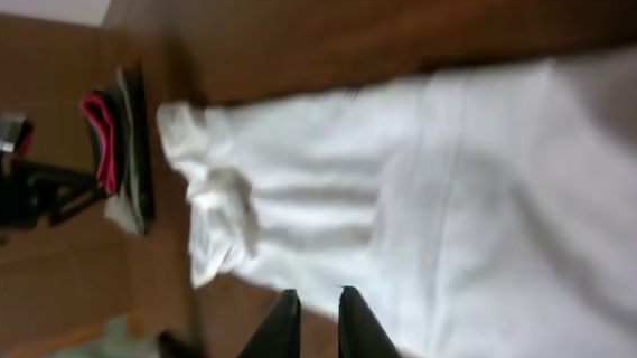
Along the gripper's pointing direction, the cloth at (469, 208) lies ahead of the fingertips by four inches.
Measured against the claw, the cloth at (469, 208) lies right.
